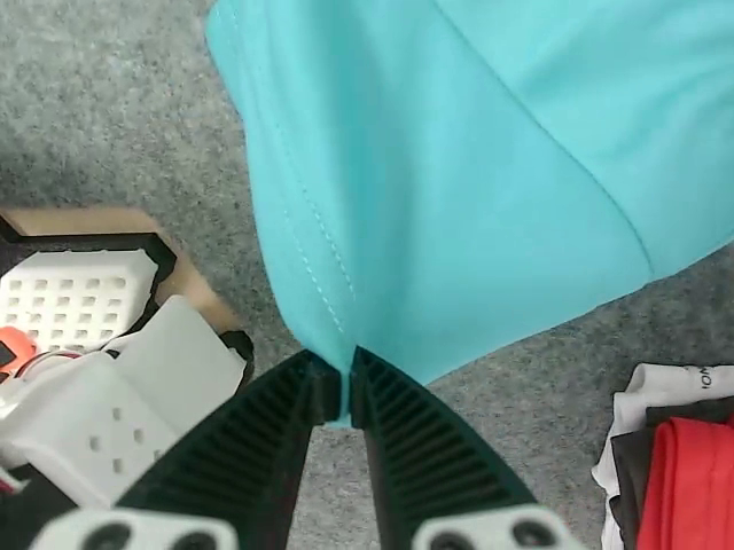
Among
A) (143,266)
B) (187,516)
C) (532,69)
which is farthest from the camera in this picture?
(143,266)

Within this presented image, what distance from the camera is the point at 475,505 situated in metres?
0.08

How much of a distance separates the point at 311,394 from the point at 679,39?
15.0cm

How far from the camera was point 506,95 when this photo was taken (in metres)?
0.16

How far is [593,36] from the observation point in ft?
0.51

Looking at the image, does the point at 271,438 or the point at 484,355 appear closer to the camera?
the point at 271,438

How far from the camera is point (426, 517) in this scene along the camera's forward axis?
0.08 m

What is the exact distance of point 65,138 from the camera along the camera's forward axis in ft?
0.62

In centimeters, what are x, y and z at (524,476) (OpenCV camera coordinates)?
(7.0, 9.5, 24.6)

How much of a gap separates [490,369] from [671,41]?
0.437 feet

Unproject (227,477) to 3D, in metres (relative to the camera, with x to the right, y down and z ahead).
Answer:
(-0.025, 0.034, 0.087)

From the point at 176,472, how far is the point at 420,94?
0.12 m

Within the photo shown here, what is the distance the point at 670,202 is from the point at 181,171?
16.9cm

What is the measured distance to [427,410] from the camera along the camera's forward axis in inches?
4.18

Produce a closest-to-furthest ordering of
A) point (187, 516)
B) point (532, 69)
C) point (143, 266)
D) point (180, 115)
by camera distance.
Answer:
point (187, 516) → point (532, 69) → point (180, 115) → point (143, 266)

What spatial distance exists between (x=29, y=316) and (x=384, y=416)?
0.547 ft

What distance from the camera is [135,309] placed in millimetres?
203

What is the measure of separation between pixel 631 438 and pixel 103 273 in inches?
8.15

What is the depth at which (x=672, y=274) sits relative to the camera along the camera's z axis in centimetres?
19.0

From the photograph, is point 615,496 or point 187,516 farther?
point 615,496

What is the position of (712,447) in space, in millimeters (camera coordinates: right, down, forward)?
(109, 56, 169)

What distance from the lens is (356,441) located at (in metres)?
0.24

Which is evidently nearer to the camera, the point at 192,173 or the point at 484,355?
the point at 192,173
